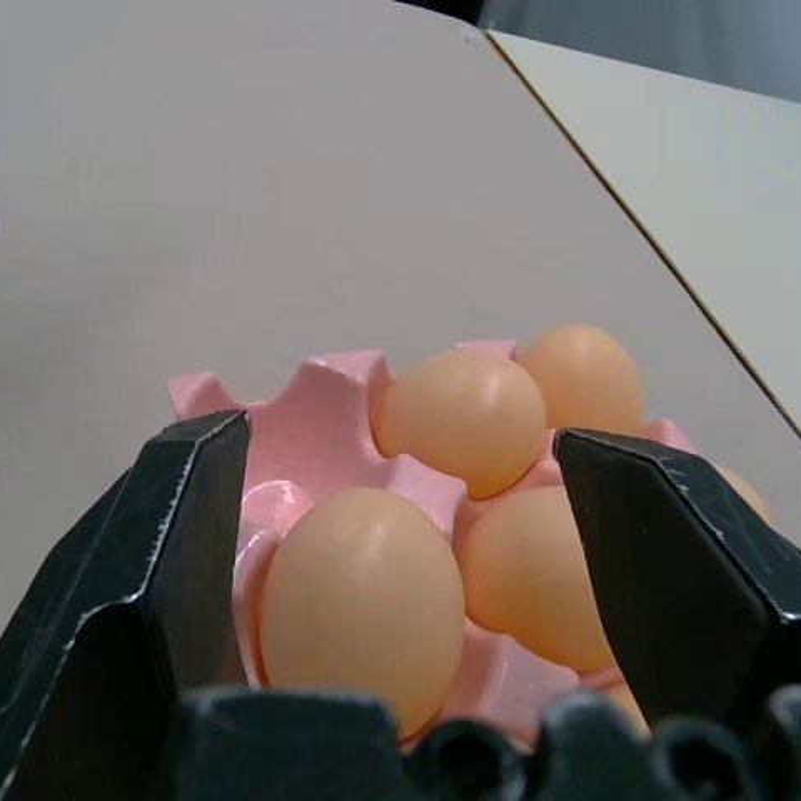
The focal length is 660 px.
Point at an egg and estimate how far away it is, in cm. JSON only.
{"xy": [362, 604], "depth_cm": 11.2}
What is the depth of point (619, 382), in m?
0.176
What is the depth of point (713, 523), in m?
0.067
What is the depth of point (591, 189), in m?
0.355
